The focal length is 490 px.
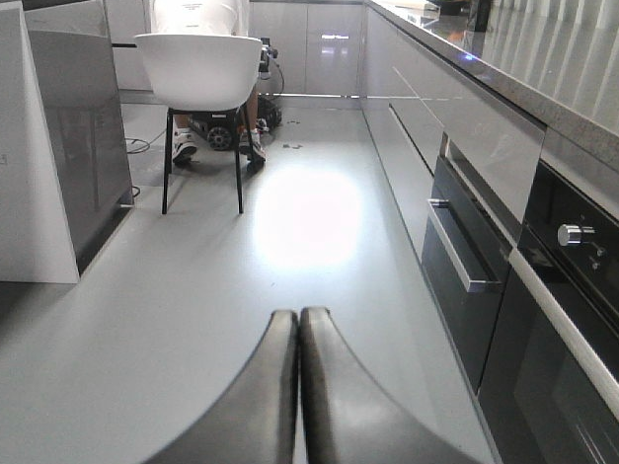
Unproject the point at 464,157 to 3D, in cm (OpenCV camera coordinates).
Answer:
(39.1, -18.9, 124.2)

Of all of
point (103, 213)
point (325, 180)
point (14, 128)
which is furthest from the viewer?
point (325, 180)

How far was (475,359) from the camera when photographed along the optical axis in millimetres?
1208

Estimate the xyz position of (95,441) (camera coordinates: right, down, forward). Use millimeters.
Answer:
(-504, 493, 1164)

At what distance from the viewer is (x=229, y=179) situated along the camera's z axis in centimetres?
256.0

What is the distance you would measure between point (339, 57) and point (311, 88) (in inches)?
12.45

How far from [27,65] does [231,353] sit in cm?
100.6

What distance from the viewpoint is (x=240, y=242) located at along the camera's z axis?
1988mm

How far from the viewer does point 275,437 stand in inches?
2.65

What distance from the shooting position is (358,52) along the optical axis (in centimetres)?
372.4

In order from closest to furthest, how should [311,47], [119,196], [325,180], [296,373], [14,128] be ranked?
[296,373] → [14,128] → [119,196] → [325,180] → [311,47]

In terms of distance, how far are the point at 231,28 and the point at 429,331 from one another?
4.931ft

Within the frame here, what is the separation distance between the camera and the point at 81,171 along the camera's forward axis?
1.717 metres

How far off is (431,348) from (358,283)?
37.2 cm

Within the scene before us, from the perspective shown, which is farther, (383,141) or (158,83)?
(383,141)

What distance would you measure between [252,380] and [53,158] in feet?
5.401

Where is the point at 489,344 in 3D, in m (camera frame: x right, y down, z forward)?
(0.394, 0.246, 1.101)

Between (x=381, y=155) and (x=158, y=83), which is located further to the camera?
(x=381, y=155)

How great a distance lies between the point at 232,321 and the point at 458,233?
74.2 cm

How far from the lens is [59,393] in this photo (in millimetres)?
1281

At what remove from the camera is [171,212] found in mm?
2202

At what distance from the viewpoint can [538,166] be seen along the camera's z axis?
0.831m
